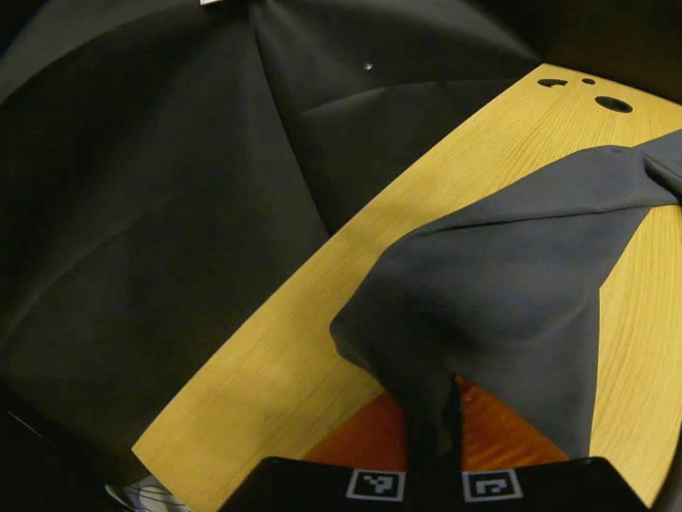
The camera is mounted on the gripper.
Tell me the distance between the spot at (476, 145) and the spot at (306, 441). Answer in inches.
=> 11.4in
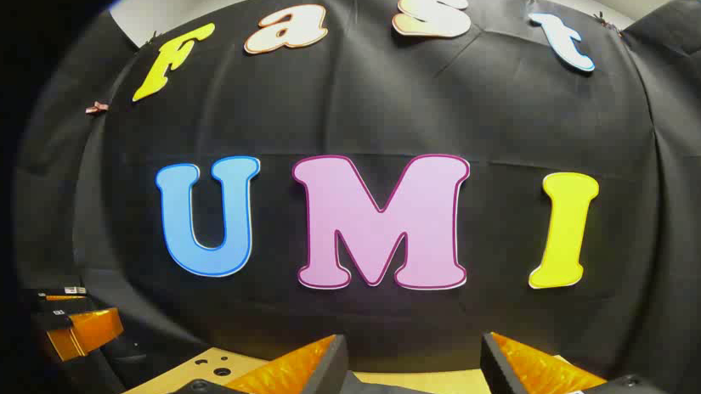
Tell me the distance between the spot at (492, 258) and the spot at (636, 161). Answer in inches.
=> 24.1in
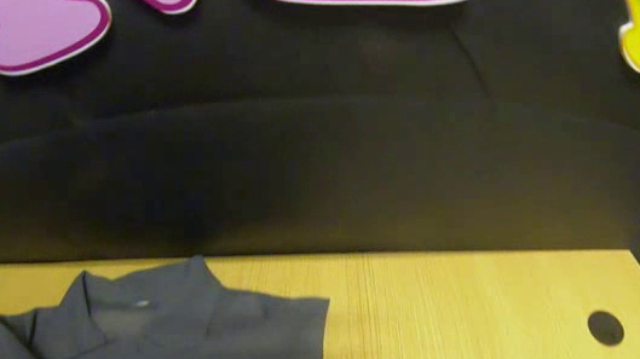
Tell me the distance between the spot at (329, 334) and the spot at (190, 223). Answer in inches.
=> 7.8in
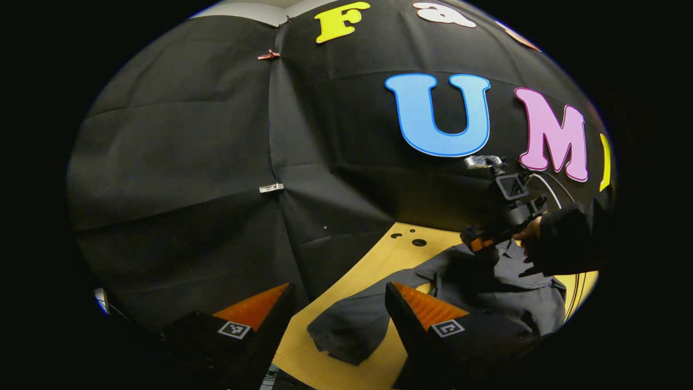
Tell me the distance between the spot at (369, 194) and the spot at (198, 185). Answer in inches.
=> 24.9in
